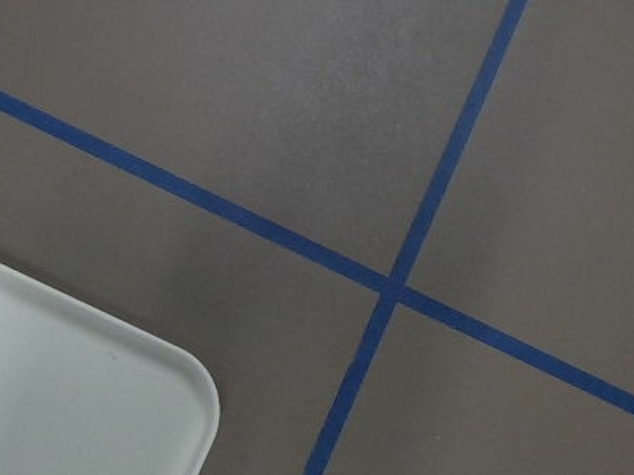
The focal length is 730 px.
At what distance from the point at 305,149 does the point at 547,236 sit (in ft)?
0.480

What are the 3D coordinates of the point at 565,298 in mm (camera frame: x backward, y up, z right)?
(-420, -34, 138)

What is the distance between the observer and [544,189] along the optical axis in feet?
1.416

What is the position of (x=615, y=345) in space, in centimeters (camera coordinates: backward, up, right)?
(-42.0, -6.1, 16.6)

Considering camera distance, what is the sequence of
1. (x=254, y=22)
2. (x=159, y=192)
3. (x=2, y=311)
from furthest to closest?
(x=254, y=22) > (x=159, y=192) > (x=2, y=311)

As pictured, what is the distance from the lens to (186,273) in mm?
388

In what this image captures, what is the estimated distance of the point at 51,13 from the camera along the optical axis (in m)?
0.405

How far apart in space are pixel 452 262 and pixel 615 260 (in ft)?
0.314

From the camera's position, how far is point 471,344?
16.00 inches

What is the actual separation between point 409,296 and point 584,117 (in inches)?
6.02

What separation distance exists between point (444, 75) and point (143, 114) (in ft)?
0.577

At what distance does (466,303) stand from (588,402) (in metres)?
0.085

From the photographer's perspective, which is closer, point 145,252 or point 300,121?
point 145,252

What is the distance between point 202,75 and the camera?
16.23 inches

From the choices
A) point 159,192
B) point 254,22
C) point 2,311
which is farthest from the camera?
point 254,22

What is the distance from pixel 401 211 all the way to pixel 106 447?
20.2cm

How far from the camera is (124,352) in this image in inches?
14.61

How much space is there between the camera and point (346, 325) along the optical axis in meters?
0.397

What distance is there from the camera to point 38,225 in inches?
14.96

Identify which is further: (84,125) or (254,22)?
(254,22)

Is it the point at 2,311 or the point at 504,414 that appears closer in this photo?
the point at 2,311

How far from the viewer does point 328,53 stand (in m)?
0.427

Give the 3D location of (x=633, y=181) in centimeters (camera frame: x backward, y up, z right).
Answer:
(-44.2, 3.3, 18.4)
